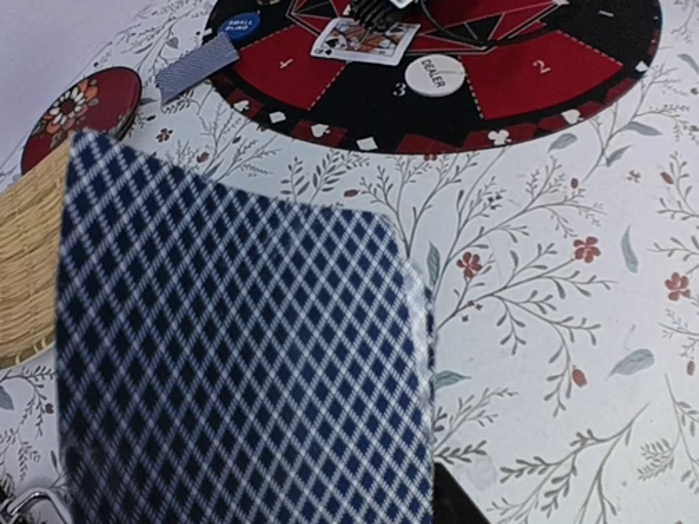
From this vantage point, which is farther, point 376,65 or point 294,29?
point 294,29

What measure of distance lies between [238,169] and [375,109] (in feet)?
0.371

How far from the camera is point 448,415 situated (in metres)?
0.236

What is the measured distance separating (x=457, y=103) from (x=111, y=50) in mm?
441

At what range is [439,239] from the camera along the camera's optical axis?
0.284 metres

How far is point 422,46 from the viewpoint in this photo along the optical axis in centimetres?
36.5

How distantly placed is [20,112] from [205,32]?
9.72 inches

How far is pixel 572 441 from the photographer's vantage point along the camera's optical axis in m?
0.214

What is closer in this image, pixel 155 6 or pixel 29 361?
pixel 29 361

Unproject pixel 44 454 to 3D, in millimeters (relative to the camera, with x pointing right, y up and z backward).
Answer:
(-214, -141, -268)

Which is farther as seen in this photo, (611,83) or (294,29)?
(294,29)

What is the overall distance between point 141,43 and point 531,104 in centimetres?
44.1

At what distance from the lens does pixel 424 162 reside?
31.1 cm

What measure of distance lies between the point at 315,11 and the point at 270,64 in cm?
8.5

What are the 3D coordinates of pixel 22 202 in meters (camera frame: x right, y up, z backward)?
(-0.301, 0.053, -0.360)

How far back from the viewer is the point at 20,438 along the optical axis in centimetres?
27.7

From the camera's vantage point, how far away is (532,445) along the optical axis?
21.8 centimetres

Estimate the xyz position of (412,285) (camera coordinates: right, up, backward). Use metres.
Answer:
(0.011, -0.004, -0.081)

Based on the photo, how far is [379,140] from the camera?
327 millimetres

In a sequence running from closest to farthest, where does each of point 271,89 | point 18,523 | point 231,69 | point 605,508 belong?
1. point 605,508
2. point 18,523
3. point 271,89
4. point 231,69

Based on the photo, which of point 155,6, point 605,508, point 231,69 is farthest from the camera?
point 155,6

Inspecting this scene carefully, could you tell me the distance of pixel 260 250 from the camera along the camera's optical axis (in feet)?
0.216

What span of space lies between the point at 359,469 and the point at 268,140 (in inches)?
12.55
